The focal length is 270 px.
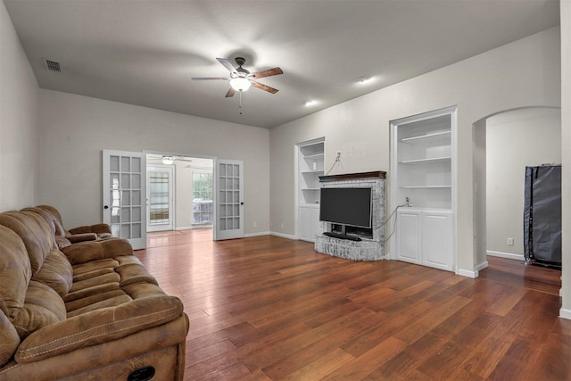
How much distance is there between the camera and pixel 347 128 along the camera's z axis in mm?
5574

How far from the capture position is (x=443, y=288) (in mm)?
3361

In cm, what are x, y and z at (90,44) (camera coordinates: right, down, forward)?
(-248, -186, 340)

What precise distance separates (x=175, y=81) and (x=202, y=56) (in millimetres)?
1112

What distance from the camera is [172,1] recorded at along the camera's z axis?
266 centimetres

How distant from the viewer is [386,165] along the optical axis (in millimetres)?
4859

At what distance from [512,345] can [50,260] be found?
12.3 ft

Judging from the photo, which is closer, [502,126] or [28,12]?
[28,12]

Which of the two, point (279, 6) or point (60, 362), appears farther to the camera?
point (279, 6)

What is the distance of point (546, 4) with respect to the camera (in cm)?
274

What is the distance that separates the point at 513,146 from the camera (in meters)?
5.06

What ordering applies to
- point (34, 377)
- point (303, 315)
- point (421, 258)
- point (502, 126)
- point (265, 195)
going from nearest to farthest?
point (34, 377), point (303, 315), point (421, 258), point (502, 126), point (265, 195)

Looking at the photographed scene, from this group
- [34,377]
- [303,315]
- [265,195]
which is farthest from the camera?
[265,195]

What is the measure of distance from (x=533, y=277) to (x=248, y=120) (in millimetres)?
6274

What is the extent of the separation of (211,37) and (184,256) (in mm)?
3791

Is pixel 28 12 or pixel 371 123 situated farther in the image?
pixel 371 123

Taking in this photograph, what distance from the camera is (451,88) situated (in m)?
4.02

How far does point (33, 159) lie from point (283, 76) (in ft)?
13.9

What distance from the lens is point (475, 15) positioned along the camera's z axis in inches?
115

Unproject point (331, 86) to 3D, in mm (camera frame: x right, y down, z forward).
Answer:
(823, -1869, 4785)

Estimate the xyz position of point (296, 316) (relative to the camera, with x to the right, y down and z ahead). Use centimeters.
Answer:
(11, 123, 261)

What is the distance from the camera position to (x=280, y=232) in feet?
24.5

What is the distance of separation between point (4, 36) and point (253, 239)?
554 cm
